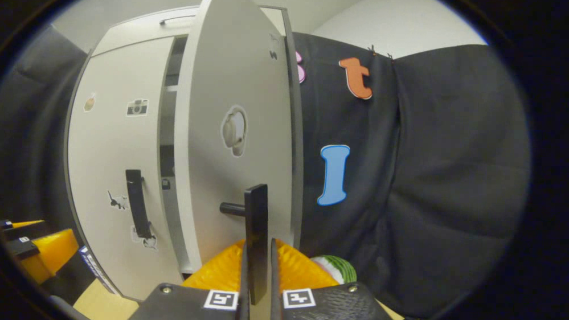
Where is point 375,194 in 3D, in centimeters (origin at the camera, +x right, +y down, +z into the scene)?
(46.7, 19.1, 83.5)

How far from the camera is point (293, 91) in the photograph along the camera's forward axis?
1.033ft

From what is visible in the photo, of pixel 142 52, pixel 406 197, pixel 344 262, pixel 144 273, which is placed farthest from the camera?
pixel 406 197

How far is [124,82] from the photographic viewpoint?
192mm

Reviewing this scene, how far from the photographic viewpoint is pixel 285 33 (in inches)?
12.13

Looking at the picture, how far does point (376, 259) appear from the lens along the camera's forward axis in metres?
0.96

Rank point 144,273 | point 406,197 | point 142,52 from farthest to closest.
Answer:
1. point 406,197
2. point 144,273
3. point 142,52

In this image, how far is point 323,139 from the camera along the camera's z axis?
70.8 cm

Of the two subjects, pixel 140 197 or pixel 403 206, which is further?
pixel 403 206

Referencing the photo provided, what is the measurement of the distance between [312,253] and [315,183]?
1.394 ft

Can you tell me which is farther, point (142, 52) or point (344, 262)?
point (344, 262)

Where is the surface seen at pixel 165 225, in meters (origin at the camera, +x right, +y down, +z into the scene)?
(-0.206, 0.131, 0.251)

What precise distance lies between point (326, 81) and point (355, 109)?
0.19 m

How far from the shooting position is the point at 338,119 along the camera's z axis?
72.0 centimetres

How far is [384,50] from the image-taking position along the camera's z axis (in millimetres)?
749

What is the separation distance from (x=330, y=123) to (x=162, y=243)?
706 millimetres

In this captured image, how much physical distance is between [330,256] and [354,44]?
117.4 centimetres

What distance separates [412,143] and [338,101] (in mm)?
452

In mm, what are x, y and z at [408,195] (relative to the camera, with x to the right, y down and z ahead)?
(643, 190, 761)

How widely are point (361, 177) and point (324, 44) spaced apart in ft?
2.36

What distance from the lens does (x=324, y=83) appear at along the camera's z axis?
685 mm

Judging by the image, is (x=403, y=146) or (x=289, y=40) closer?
(x=289, y=40)

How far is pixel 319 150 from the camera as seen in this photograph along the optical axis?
27.93 inches
